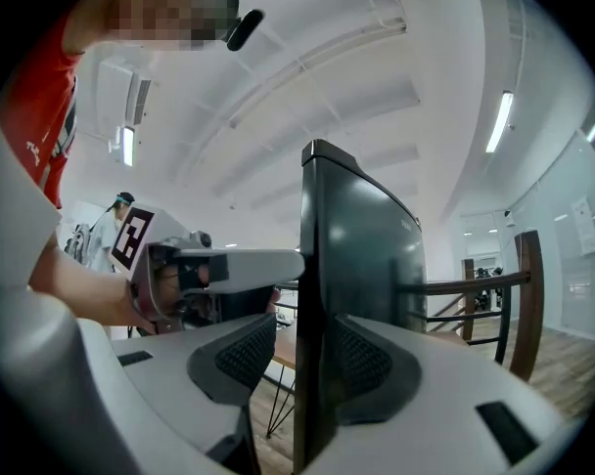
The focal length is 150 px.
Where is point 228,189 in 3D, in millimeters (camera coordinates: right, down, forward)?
(-2000, -1401, 3970)

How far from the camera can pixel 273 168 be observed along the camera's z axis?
332.3 centimetres

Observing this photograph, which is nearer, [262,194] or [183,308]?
[183,308]

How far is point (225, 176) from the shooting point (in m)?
3.441

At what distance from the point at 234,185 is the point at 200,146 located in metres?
1.521

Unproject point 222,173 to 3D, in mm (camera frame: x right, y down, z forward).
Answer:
(-1878, -1602, 3329)

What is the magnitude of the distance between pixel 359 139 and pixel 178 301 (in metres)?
3.341

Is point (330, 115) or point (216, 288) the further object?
point (330, 115)

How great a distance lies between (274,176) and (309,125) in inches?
63.79

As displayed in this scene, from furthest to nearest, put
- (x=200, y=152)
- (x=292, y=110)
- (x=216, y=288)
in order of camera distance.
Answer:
(x=200, y=152) > (x=292, y=110) > (x=216, y=288)

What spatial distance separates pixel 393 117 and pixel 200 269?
3225 millimetres

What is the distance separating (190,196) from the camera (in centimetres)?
376.2

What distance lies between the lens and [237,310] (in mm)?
132

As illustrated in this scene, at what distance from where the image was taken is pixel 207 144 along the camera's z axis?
231.4cm

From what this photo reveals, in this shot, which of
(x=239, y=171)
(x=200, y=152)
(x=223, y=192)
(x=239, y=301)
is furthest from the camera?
(x=223, y=192)

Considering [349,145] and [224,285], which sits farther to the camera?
[349,145]

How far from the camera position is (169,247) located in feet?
0.326

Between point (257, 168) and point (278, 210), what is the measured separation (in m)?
2.085

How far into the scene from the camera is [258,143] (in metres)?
2.616

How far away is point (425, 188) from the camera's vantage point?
2.659 meters

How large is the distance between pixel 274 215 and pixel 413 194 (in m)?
4.731

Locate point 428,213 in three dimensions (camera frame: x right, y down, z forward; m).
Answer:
(3.186, -0.599, 2.863)

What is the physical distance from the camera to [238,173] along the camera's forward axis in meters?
3.407
